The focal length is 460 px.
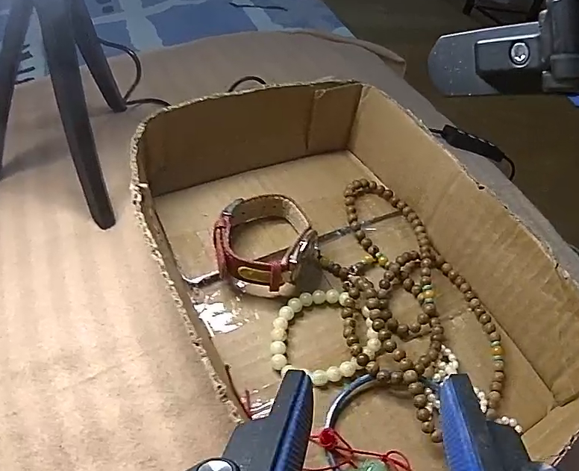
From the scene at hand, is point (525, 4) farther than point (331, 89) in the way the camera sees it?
Yes

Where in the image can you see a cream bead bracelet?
[290, 340]

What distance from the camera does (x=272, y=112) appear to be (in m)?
0.31

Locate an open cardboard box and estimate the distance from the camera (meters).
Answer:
(521, 246), 0.234 meters

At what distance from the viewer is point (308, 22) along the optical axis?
0.57 meters

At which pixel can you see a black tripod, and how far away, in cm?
(51, 52), 23.8 cm

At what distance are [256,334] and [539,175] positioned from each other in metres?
0.94

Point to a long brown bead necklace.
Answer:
[410,306]

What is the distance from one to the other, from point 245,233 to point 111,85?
0.618ft

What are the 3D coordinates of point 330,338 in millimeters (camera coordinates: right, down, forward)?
(21, 55, 242)

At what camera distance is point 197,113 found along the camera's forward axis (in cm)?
28.0

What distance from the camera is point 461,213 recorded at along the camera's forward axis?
26.9 cm

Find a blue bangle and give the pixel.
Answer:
[350,395]

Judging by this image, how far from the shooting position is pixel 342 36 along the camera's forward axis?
52.5 centimetres

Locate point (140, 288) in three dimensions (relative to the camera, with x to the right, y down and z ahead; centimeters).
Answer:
(-8.8, 2.9, 25.9)

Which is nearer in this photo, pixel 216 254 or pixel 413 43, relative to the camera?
pixel 216 254

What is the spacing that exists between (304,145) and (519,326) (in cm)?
19.7

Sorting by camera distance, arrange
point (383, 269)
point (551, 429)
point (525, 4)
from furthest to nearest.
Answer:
point (525, 4) > point (383, 269) > point (551, 429)

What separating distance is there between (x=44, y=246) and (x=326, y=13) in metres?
0.50

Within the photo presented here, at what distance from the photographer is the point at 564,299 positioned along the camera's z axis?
8.32 inches

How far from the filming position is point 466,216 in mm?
265

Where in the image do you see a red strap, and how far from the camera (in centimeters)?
(264, 246), 27.7 centimeters

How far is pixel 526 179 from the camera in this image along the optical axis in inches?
36.87
